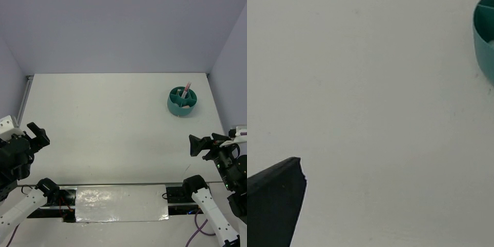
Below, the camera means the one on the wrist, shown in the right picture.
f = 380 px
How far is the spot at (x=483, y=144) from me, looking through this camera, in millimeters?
Approximately 503mm.
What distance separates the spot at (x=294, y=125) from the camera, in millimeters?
That's 610mm.
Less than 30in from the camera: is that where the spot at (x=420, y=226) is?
yes
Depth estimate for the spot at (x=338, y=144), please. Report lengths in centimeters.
That's 56.9cm.
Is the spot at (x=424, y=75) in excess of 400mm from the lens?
yes
